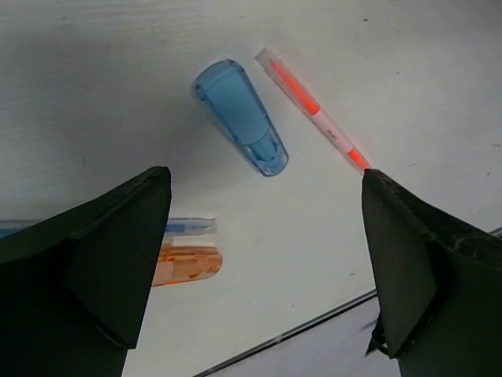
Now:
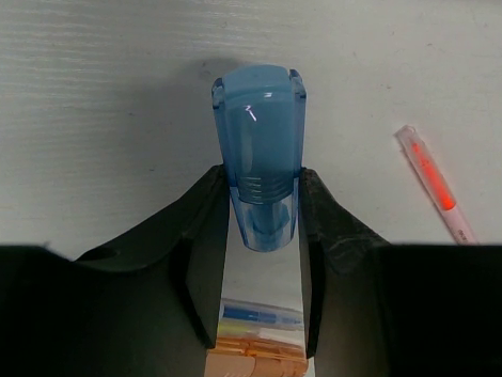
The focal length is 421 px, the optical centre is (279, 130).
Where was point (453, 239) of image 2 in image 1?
[325, 138]
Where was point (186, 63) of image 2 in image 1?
[46, 19]
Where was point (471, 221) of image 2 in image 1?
[338, 121]
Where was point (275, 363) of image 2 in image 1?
[192, 263]
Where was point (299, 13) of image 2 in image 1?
out of view
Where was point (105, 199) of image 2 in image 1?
[0, 150]
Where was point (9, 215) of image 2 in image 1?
out of view
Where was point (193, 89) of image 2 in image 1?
[59, 41]
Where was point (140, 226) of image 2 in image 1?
on the gripper
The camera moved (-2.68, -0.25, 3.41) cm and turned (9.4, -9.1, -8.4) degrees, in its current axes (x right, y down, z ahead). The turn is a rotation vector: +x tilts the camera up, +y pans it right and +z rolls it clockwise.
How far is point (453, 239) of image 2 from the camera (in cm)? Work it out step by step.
Same point in image 1: (325, 138)
Lens distortion: small
Corrected for the turn = (325, 138) rotated by (-9.4, 9.1, 8.4) degrees = (389, 221)
Parallax in x = 389 − 453 = -64 px
Pixels from centre = 389 − 279 = 110 px
Depth = (focal length × move right − pixels from centre × move ahead) / parallax = (421 × (-2.68) − 110 × 3.41) / (-64) = (-1128.28 − 375.1) / (-64) = -1503.38 / (-64) = 23.5 cm
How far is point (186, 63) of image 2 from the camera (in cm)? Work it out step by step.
Same point in image 1: (46, 19)
Lens distortion: small
Corrected for the turn = (46, 19) rotated by (-9.4, 9.1, 8.4) degrees = (144, 70)
Parallax in x = 144 − 186 = -42 px
Pixels from centre = 144 − 279 = -135 px
Depth = (focal length × move right − pixels from centre × move ahead) / parallax = (421 × (-2.68) − (-135) × 3.41) / (-42) = (-1128.28 − (-460.35)) / (-42) = -667.93 / (-42) = 15.9 cm
